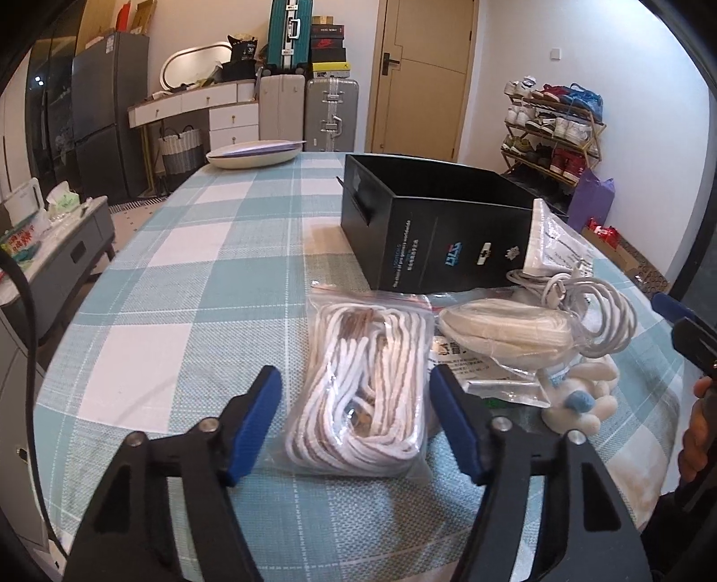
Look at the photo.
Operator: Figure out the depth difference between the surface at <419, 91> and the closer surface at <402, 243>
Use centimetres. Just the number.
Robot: 169
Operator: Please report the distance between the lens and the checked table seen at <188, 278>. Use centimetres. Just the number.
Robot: 19
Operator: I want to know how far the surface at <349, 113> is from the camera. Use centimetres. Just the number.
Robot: 152
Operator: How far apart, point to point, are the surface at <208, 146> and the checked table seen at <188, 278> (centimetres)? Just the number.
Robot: 197
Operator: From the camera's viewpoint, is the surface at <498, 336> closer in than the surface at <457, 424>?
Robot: No.
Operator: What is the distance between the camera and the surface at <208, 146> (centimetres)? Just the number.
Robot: 155
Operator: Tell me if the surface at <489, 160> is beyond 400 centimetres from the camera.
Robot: No.
